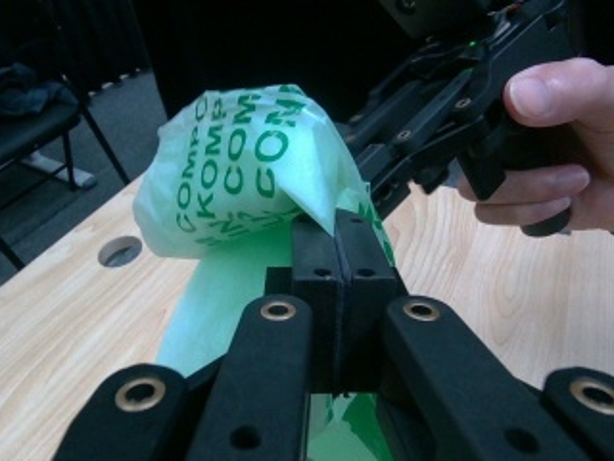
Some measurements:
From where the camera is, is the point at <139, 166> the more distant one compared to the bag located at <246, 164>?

Yes.

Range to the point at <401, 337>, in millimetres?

The camera sees the point at <401, 337> at a depth of 67 mm.

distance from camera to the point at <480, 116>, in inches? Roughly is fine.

Measured from the camera, the point at <480, 116> is 6 in away.

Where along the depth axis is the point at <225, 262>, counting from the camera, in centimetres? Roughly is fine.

Relative to the camera, the point at <225, 262> sits at a depth of 15 cm.

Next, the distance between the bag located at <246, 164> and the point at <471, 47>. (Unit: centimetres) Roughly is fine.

The real-world distance between the bag located at <246, 164> and the point at <471, 47> is approximately 13 cm.

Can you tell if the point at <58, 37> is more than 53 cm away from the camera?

Yes.

